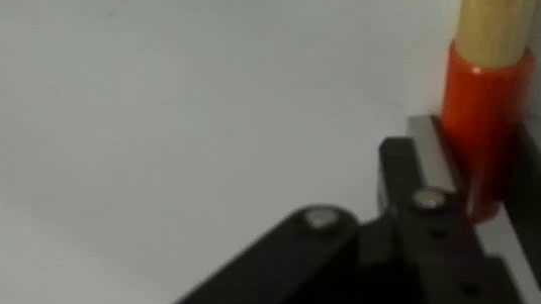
the depth at the spot at pixel 274,148? [cm] Answer in JSON. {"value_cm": 17.9}
Can you tell me which is farther away, the spot at pixel 14,266 or the spot at pixel 253,2? Answer in JSON. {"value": "spot at pixel 14,266"}
How far is the spot at pixel 537,153 located from the spot at pixel 244,37? [cm] Answer in JSON. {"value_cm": 6.5}
Figure out whether the spot at pixel 32,271 or the spot at pixel 537,153 is nearer the camera. Answer in JSON. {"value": "spot at pixel 537,153"}
